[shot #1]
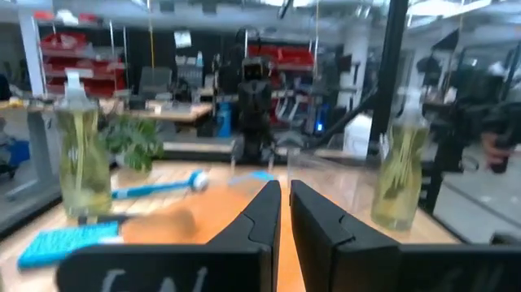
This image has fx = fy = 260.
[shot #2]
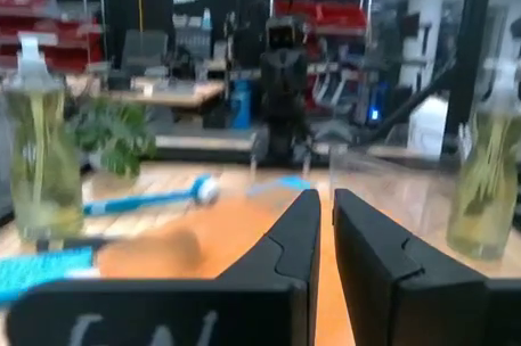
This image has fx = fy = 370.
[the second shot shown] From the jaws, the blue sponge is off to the left as seen in the photo.
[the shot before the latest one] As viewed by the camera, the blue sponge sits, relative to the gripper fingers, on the left.
